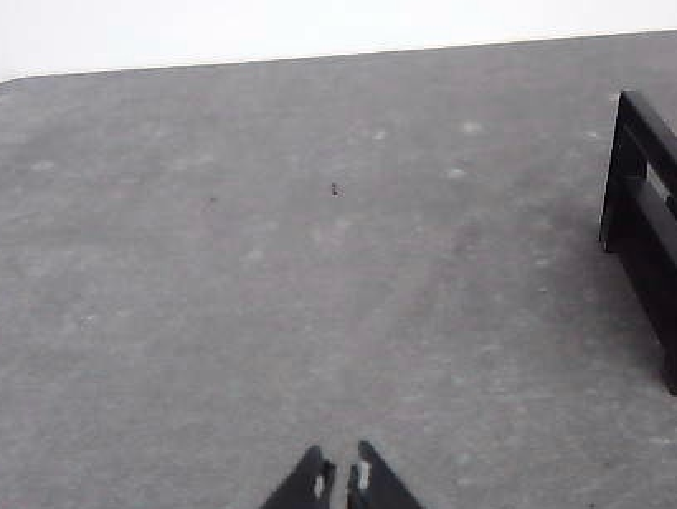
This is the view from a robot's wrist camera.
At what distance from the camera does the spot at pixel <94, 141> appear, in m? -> 0.577 m
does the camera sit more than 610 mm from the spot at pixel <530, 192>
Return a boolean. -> False
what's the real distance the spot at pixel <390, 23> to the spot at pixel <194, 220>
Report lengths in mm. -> 332 mm
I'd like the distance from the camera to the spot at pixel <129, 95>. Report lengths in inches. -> 26.3 in
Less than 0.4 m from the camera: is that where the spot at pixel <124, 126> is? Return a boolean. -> False
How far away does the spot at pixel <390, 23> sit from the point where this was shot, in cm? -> 69.0 cm
